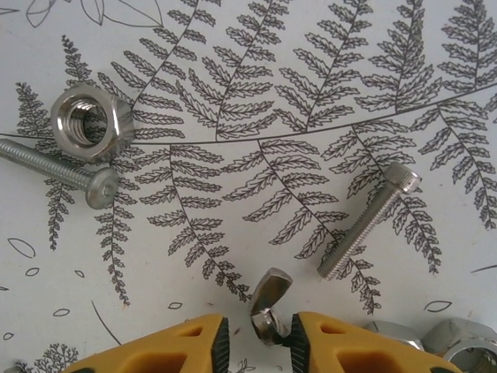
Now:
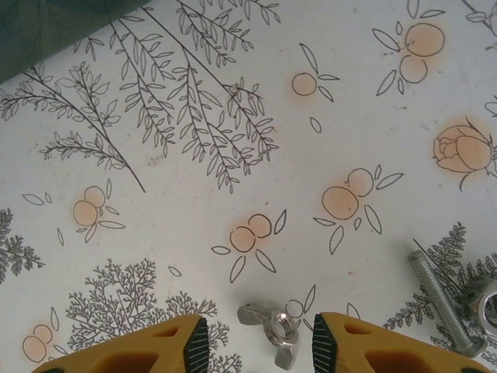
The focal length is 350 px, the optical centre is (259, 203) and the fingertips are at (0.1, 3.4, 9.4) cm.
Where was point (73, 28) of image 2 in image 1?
out of view
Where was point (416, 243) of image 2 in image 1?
[0, 135]
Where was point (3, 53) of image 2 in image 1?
out of view
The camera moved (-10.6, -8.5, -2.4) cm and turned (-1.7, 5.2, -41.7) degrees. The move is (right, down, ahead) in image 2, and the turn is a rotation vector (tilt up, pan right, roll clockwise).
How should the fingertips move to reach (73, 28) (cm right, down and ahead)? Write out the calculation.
In image 1: out of view, so can't triangulate
Depth by eye ≈ 11.8 cm
Right of the camera = (x - centre x) × depth / focal length = (73 - 259) × 11.8 / 350 = -6.3 cm
Down from the camera = (y - centre y) × depth / focal length = (28 - 203) × 11.8 / 350 = -5.9 cm
From the fingertips = (right, down, depth) - fingertips = (-6.3, -5.9, 11.8) - (0.1, 3.4, 9.4) = (-6.4, -9.3, 2.4) cm
Would the fingertips close on that exact spot? no
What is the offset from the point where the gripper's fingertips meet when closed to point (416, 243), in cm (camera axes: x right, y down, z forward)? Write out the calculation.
In image 1: (0, 135)
Lens distortion: small
Corrected for the turn = (0, 135) rotated by (1.7, -5.2, 41.7) degrees = (73, -59)
Parallax in x = 73 - 416 = -343 px
Pixels from centre = 73 - 259 = -186 px
Depth = (focal length × move right - pixels from centre × move ahead) / parallax = (350 × (-10.6) - (-186) × (-2.4)) / (-343) = (-3710 - 446.4) / (-343) = -4156.4 / (-343) = 12.1 cm
Right of the camera = (x - centre x) × depth / focal length = (416 - 259) × 12.1 / 350 = 5.4 cm
Down from the camera = (y - centre y) × depth / focal length = (243 - 203) × 12.1 / 350 = 1.4 cm
From the fingertips = (right, down, depth) - fingertips = (5.4, 1.4, 12.1) - (0.1, 3.4, 9.4) = (5.3, -2.0, 2.7) cm
Would the fingertips close on that exact spot? no
